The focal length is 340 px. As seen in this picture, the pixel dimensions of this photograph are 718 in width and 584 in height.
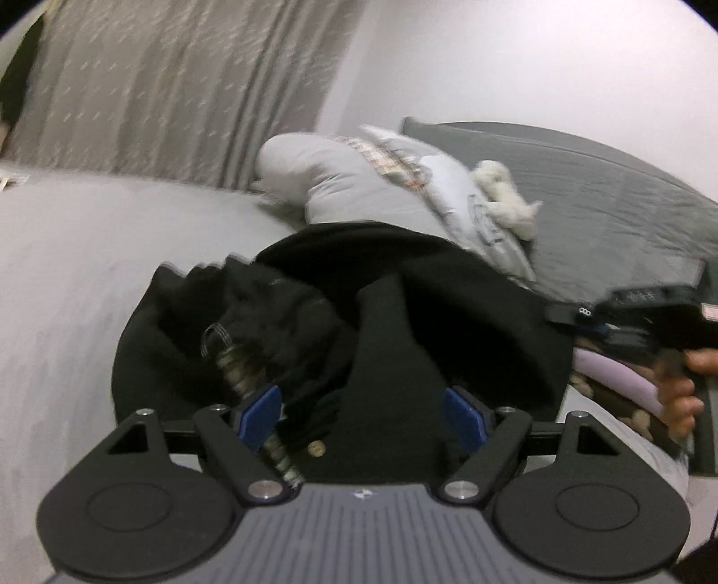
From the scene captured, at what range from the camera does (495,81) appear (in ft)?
4.095

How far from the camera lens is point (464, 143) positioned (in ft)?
4.297

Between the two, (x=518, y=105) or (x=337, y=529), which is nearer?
(x=337, y=529)

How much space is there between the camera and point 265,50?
172.3cm

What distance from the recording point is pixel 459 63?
1425 mm

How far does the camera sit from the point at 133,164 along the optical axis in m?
1.643

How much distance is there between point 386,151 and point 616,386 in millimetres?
880

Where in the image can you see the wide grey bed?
[67,279]

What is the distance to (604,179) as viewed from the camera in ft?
2.699

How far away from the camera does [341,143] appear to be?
3.018 ft

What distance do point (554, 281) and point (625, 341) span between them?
765mm

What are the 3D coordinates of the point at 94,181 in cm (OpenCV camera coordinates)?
(-95.9, -46.9, 83.8)

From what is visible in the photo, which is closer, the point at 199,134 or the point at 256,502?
the point at 256,502

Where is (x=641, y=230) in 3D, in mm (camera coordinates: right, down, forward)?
(833, -244, 710)

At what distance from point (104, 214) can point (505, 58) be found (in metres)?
1.771

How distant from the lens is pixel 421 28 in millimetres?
1640

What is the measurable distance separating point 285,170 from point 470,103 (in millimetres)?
1092

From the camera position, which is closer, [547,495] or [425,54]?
[547,495]
